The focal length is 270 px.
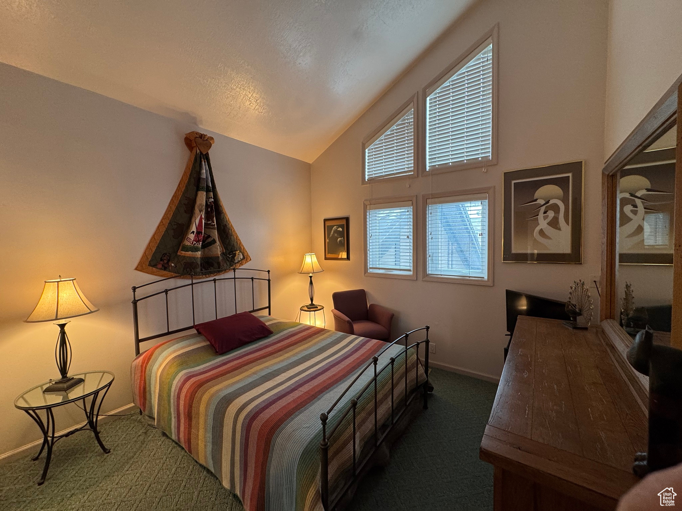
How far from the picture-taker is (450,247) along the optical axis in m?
3.24

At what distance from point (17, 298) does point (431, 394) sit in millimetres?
3505

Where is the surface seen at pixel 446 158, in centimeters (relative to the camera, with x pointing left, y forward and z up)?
(-125, 321, 115)

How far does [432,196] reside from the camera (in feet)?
10.8

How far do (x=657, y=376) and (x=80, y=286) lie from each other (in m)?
3.31

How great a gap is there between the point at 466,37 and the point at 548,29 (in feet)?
2.54

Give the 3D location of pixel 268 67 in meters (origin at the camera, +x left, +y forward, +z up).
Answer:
(0.70, 2.63, 1.82)

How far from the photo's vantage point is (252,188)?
11.5 ft

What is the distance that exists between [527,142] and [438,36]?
1.64 m

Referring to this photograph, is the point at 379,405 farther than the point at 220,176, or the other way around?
the point at 220,176

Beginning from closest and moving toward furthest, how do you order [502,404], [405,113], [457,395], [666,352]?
[666,352], [502,404], [457,395], [405,113]

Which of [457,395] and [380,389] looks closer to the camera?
[380,389]

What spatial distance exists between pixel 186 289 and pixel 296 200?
198 cm

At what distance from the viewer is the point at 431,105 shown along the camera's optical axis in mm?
3318

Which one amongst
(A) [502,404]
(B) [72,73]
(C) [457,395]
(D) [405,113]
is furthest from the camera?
(D) [405,113]

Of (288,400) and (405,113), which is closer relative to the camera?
(288,400)

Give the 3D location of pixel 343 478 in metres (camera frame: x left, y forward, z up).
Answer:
(-0.01, 1.51, -1.24)

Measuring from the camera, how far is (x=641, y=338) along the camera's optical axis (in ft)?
2.45

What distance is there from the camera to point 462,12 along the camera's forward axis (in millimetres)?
2977

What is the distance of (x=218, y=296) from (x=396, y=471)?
7.93ft

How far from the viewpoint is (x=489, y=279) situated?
2.96m

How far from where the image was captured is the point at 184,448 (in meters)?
2.00

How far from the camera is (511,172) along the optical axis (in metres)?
2.80
